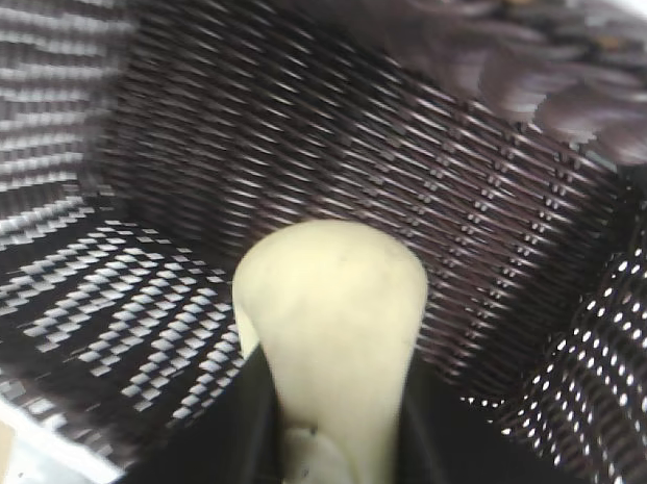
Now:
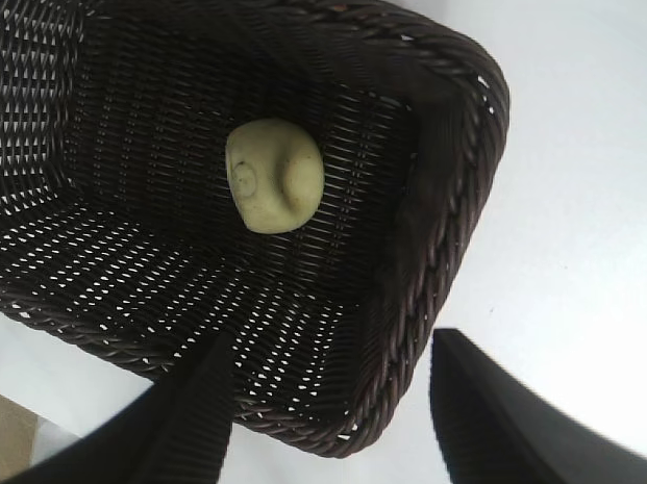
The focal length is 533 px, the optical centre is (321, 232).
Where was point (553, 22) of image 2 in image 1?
out of view
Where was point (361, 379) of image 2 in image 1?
out of view
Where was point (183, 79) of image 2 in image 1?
[286, 79]
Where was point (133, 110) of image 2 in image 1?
[207, 112]
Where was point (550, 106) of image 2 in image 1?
out of view
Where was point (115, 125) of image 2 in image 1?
[177, 128]
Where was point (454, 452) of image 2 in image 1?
on the gripper
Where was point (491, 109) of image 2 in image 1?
out of view
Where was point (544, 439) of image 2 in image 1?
on the gripper
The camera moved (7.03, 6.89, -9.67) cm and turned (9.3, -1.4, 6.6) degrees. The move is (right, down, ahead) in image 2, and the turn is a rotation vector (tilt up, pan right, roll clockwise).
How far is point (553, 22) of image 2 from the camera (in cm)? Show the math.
Same point in image 1: out of view, so can't triangulate
Depth: about 29.3 cm
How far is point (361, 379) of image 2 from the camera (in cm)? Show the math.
Same point in image 1: out of view, so can't triangulate
Depth: about 24.3 cm
